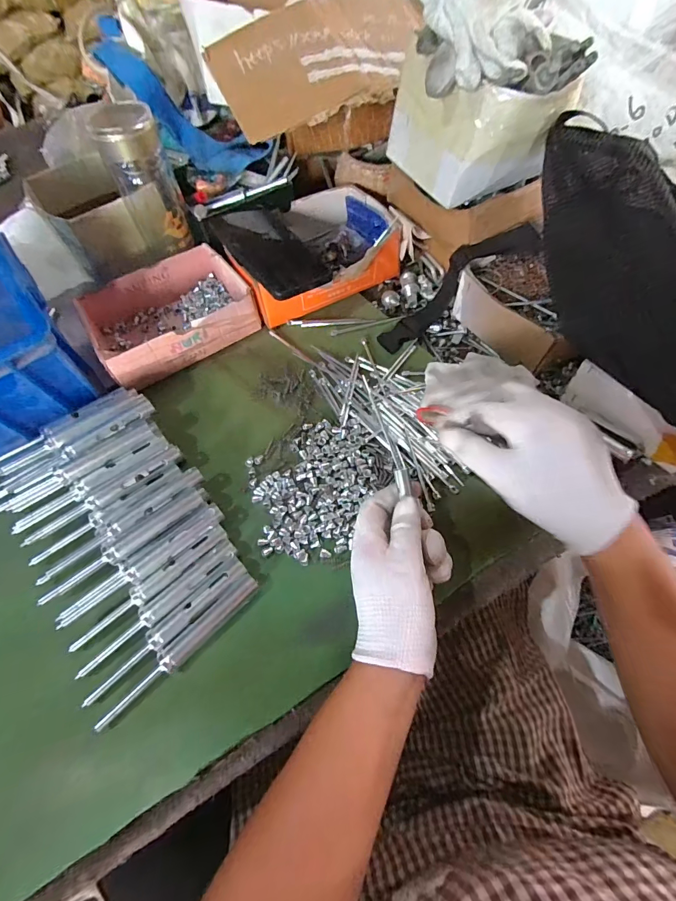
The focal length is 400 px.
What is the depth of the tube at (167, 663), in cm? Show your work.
Endpoints: (95, 731), (254, 578)
True span ≈ 17.0 cm
Span in the image = sqrt((254 - 95)^2 + (731 - 578)^2) = 221 px
Distance = focal length * true span / span in the image = 400 * 17.0 / 221 = 30.8 cm
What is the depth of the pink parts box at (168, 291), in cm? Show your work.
Endpoints: (95, 352), (244, 282)
True span ≈ 19.5 cm
Span in the image = sqrt((244 - 95)^2 + (352 - 282)^2) = 165 px
Distance = focal length * true span / span in the image = 400 * 19.5 / 165 = 47.3 cm
